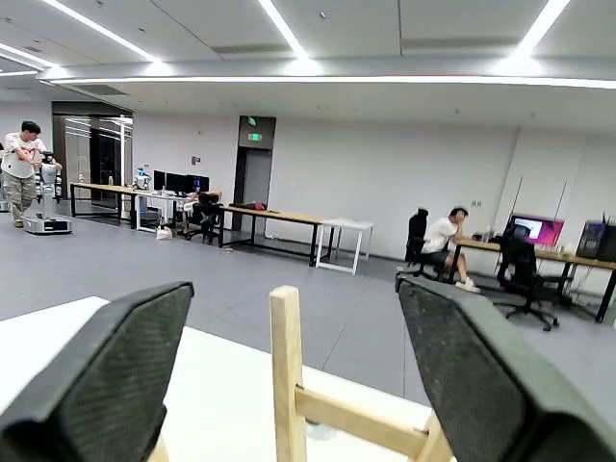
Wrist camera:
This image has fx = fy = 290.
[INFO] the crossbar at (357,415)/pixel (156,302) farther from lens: The crossbar at (357,415)
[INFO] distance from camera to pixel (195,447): 0.34 metres
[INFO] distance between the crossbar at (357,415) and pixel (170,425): 0.28 metres
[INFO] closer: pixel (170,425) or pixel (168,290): Pixel (168,290)
